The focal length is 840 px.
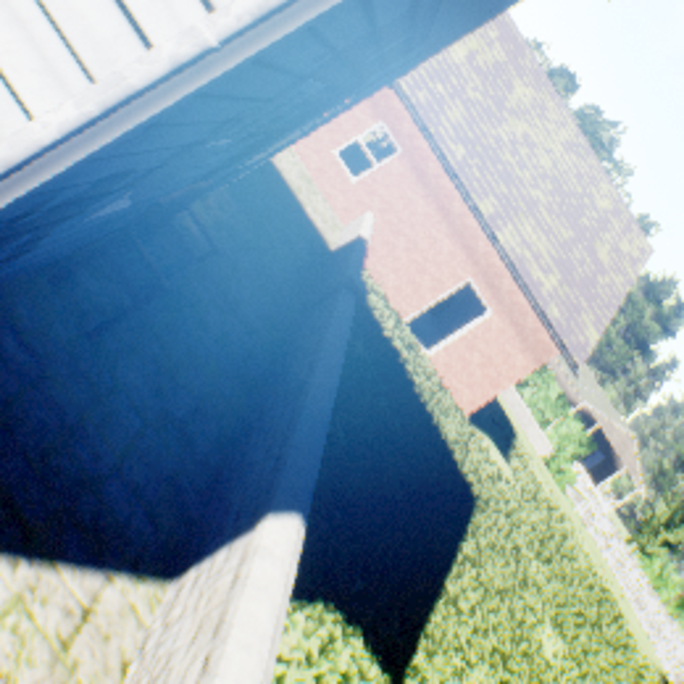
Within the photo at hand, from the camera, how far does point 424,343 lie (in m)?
25.7

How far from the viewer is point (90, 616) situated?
5.41 m

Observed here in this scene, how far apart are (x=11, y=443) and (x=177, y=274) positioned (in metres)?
2.62

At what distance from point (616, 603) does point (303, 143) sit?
21062 millimetres

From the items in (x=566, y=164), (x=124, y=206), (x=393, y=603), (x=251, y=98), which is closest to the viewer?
(x=251, y=98)

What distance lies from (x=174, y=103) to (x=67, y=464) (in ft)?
11.6

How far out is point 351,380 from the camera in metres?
13.9

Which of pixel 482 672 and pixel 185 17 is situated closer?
pixel 185 17

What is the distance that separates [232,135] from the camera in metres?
5.86

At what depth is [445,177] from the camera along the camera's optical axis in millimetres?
22435

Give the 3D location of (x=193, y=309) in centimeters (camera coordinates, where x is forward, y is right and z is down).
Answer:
(936, -149, -43)

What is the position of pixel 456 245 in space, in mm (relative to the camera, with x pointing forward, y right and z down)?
(22916, 3139, -2655)

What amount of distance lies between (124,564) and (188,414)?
2.08m

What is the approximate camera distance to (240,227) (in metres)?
12.9

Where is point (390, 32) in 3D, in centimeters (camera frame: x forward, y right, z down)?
(494, 28, -189)

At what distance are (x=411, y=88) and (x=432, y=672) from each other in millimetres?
15514

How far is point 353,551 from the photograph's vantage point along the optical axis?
9859 mm

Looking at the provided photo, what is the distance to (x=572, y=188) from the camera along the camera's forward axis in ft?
83.6

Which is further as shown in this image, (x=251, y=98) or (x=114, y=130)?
(x=251, y=98)

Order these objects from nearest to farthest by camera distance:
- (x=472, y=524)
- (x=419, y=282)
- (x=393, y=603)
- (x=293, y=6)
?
(x=293, y=6)
(x=393, y=603)
(x=472, y=524)
(x=419, y=282)

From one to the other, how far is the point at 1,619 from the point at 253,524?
1769mm

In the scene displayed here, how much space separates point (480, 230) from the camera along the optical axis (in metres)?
22.8

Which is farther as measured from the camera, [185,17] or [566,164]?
[566,164]
